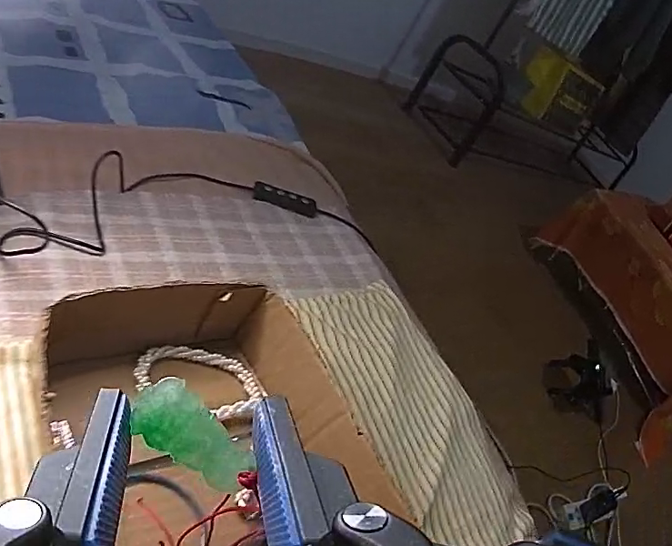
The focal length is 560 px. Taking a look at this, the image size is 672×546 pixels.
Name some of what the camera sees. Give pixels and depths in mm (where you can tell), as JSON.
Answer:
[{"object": "red cord", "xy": [196, 535]}, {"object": "twisted pearl necklace", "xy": [187, 362]}, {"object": "green jade pendant", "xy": [187, 435]}, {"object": "cardboard box", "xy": [305, 348], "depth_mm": 370}]

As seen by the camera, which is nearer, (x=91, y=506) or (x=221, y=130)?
(x=91, y=506)

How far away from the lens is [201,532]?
0.981 ft

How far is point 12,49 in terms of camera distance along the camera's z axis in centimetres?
58.5

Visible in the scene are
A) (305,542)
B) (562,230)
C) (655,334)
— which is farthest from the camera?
(562,230)

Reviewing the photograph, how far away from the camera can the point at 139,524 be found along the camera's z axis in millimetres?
282

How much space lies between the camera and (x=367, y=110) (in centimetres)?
191.9

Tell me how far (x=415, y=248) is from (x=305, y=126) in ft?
1.60

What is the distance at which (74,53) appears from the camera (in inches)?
25.37

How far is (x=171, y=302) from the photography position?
348 mm

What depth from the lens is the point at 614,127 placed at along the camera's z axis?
2418 millimetres

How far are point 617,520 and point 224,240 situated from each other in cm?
114.8

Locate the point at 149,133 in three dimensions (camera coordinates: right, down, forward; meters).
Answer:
(-0.193, -0.150, 0.560)

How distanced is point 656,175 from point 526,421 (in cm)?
226.0

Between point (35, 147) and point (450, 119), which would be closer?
point (35, 147)

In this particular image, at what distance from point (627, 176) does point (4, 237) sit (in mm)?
3238

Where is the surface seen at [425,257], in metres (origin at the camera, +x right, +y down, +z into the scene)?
(0.227, -0.037, 1.412)

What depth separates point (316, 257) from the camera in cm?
55.0
